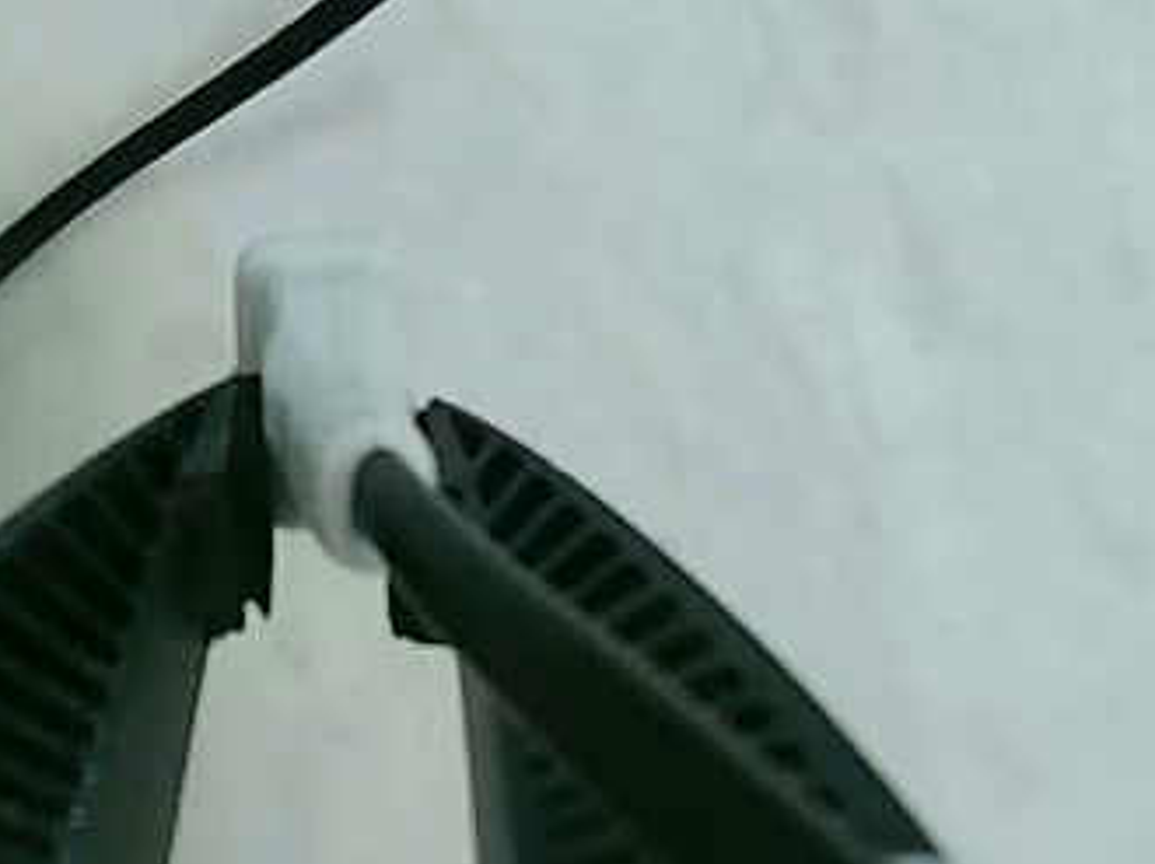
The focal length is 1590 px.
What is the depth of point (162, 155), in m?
0.223
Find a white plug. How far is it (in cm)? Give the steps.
Pixel: (313, 327)
Endpoints: (265, 418), (408, 383)
Span in pixels = √((408 - 265)² + (418 - 383)²) = 147 px
Actual span ≈ 1.2 cm
Distance = focal length · actual span / span in pixels = 1590 · 1.2 / 147 = 13.0 cm
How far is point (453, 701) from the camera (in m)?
0.207
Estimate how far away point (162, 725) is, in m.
0.108
